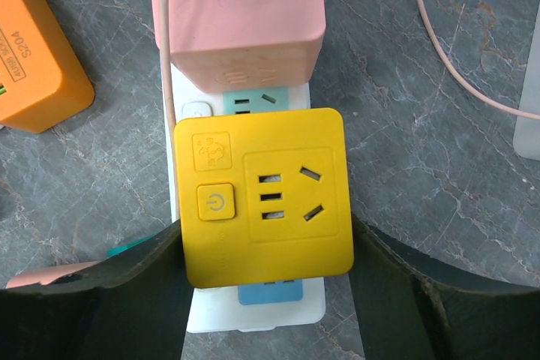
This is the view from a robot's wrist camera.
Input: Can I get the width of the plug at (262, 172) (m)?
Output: approx. 0.057 m
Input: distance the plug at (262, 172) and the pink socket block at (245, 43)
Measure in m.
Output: approx. 0.045 m
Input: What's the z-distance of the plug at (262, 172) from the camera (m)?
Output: approx. 0.111 m
